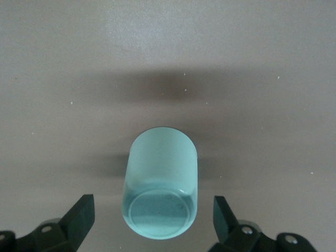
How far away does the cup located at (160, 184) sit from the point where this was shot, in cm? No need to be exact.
14

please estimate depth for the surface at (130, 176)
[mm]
163

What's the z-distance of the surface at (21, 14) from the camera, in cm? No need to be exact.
18

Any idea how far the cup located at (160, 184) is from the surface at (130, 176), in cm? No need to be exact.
4

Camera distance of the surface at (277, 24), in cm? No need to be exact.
18

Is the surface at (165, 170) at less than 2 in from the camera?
no

